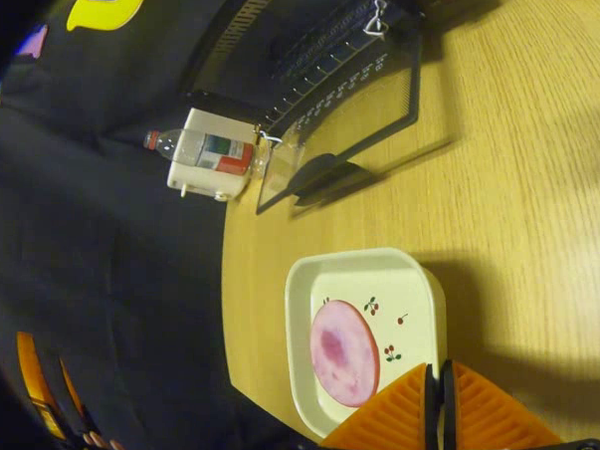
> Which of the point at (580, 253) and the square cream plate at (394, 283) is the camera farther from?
the square cream plate at (394, 283)
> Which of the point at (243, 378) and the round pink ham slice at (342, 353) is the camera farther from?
the point at (243, 378)
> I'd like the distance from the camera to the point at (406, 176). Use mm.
228 mm
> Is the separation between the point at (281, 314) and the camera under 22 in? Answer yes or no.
yes
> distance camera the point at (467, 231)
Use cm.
17.1 cm
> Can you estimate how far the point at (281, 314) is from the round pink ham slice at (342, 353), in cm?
20.9 cm
